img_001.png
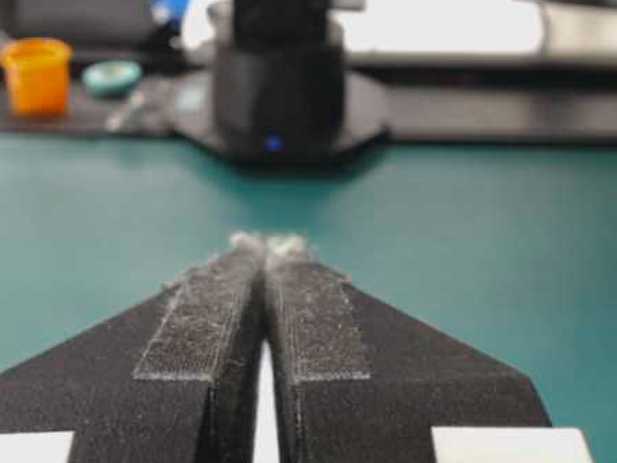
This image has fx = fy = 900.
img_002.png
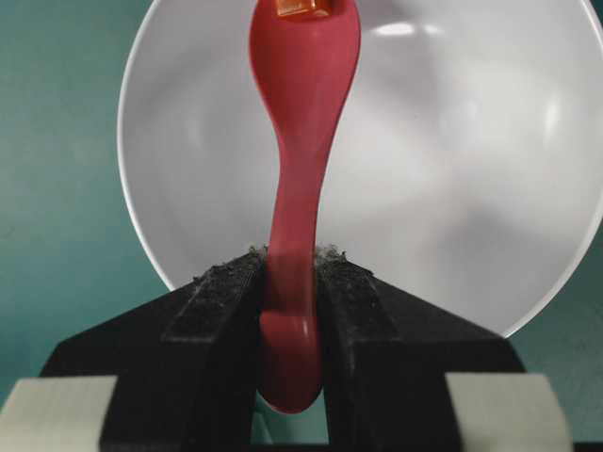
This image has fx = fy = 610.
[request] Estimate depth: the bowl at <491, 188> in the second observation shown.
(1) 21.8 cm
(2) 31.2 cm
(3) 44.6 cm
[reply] (1) 21.8 cm
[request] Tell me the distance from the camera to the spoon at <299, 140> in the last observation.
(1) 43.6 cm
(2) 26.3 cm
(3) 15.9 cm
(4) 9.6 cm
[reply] (3) 15.9 cm
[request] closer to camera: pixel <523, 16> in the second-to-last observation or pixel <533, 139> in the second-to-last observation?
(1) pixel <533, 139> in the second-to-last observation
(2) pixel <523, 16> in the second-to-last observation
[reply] (1) pixel <533, 139> in the second-to-last observation
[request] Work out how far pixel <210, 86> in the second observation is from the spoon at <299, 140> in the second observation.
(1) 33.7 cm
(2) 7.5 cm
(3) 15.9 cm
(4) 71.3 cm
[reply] (2) 7.5 cm
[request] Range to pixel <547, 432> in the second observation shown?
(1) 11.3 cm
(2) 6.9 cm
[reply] (2) 6.9 cm
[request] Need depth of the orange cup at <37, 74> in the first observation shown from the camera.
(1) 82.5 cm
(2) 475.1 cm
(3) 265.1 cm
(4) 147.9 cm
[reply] (1) 82.5 cm
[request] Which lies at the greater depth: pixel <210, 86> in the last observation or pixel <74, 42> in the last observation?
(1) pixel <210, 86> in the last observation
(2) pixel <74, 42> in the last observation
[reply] (2) pixel <74, 42> in the last observation
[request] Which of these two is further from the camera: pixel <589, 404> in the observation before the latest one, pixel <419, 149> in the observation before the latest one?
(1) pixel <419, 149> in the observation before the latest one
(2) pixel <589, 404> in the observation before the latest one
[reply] (1) pixel <419, 149> in the observation before the latest one
